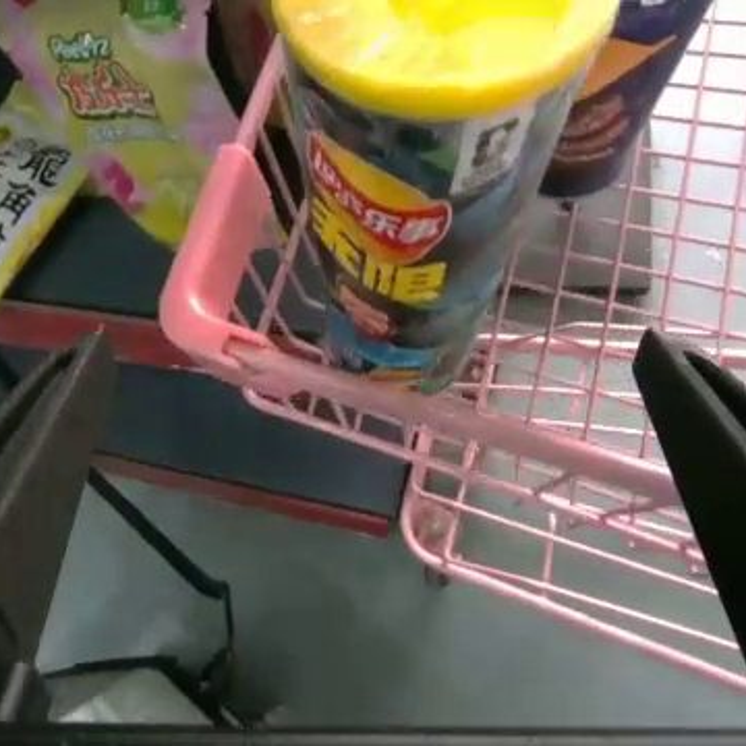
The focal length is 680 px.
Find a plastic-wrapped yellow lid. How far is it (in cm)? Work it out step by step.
Location: (425, 59)
Endpoints: (295, 60), (591, 60)
Apparent span = 591 - 295 = 296 px
True span ≈ 5.4 cm
Depth = focal length × true span / apparent span = 680 × 5.4 / 296 = 12.4 cm
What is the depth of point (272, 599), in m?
0.929
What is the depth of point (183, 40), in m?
0.334
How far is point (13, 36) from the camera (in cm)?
40.1
